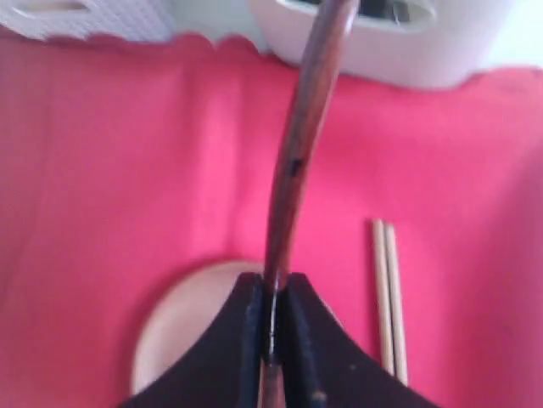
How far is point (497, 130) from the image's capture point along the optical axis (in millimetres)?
270

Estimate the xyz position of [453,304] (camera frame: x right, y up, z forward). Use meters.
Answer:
(0.114, -0.073, 0.262)

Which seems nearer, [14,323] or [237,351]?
[237,351]

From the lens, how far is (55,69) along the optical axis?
338 millimetres

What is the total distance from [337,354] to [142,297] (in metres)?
0.248

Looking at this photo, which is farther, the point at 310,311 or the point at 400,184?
the point at 400,184

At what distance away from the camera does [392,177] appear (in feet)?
0.922

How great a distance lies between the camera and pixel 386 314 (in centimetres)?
26.7

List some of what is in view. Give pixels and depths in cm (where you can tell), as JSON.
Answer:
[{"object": "spoon", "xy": [297, 162]}, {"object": "bin", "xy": [424, 59], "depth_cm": 23.4}]

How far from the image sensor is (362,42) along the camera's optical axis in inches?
9.15

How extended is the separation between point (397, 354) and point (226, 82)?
0.219 metres

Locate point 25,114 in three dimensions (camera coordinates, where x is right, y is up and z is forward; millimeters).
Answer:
(-195, 59, 338)

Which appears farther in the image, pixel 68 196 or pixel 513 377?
pixel 68 196

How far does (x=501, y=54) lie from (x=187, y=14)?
22.9 cm

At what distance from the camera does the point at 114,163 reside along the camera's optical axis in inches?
12.57

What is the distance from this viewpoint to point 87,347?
0.977 ft

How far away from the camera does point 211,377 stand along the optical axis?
6.9 centimetres

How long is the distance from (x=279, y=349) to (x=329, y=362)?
2.4 cm
